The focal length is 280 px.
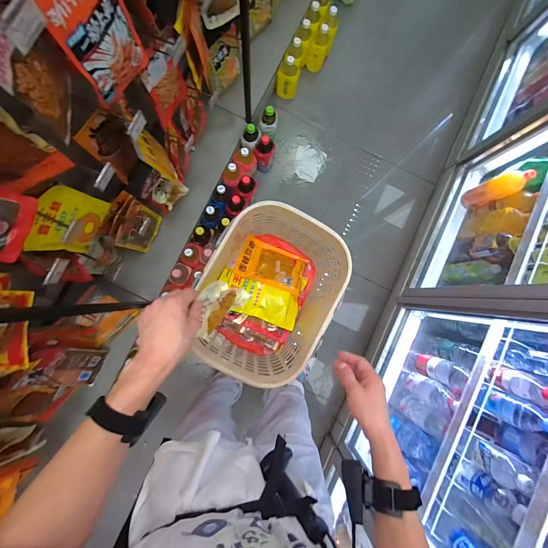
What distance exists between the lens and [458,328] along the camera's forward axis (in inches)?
40.07

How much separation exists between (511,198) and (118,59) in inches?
51.64

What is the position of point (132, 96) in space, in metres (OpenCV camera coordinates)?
(-0.467, -0.585, 0.911)

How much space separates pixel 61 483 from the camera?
276 mm

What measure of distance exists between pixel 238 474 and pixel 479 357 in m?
0.787

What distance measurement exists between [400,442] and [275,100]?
1.547m

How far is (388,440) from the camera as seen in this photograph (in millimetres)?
383

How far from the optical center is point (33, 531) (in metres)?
0.248

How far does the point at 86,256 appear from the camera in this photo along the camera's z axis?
3.081 feet

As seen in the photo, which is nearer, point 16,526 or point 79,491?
point 16,526

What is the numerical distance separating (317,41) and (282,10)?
0.243 metres

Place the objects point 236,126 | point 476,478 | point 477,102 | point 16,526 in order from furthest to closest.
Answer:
1. point 477,102
2. point 236,126
3. point 476,478
4. point 16,526

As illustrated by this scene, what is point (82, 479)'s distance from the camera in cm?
28.5

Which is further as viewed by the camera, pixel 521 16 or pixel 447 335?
pixel 521 16

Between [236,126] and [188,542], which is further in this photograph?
[236,126]

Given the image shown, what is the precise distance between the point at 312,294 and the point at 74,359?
896 mm

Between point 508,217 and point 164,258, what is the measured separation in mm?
1341

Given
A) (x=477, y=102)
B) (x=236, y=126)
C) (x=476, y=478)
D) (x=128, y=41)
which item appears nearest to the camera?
(x=128, y=41)

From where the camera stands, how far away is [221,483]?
1.421 ft

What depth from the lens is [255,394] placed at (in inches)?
48.41

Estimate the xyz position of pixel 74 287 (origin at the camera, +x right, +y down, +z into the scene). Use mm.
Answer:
(-823, 56, 1136)

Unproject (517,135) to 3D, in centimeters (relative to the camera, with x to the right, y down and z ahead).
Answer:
(89.8, -51.2, 101.9)

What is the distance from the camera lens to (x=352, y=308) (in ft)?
7.067
